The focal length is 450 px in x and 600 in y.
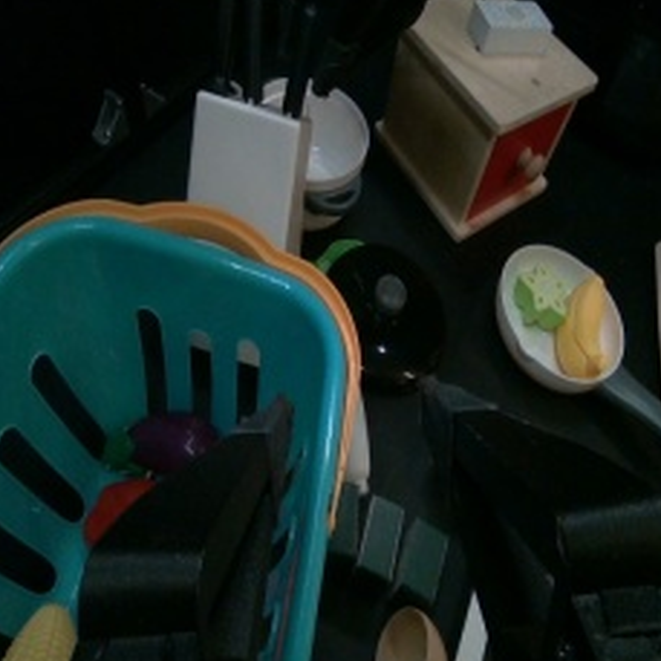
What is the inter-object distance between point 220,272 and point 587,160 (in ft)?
1.62

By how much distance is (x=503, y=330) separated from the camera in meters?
0.38

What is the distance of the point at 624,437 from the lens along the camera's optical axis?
367 millimetres

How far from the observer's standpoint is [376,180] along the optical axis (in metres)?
0.47

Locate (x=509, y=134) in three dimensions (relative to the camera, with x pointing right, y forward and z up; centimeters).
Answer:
(16.0, 39.7, 13.1)

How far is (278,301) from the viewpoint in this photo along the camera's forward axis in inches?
9.31

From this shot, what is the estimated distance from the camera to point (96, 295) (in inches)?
9.75

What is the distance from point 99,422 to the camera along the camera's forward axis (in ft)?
0.90

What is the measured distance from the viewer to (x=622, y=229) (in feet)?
1.61

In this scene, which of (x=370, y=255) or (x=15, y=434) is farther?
(x=370, y=255)

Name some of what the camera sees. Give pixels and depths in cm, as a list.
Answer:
- white bowl (570, 324): 37.9 cm
- teal basket (151, 396): 28.8 cm
- red box (500, 108): 38.5 cm

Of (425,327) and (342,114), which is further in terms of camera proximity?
(342,114)

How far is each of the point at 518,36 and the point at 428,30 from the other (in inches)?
3.26

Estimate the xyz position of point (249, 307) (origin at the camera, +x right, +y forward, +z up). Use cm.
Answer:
(-4.3, 24.5, 0.9)

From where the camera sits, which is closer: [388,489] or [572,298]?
[388,489]

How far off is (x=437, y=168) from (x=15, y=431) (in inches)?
14.95

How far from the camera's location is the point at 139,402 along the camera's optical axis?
28.6 cm

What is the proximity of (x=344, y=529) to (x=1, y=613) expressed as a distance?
174 mm
